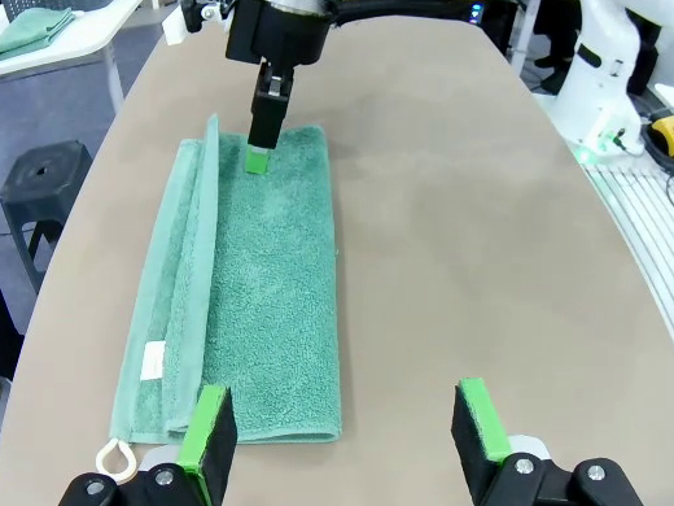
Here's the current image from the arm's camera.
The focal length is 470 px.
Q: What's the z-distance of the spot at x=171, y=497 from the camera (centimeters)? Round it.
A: approximately 9 cm
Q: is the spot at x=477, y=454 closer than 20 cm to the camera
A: yes
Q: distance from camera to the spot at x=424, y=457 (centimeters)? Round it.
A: approximately 30 cm
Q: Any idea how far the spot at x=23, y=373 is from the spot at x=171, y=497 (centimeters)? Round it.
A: approximately 33 cm
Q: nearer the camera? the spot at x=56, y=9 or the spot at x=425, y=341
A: the spot at x=425, y=341
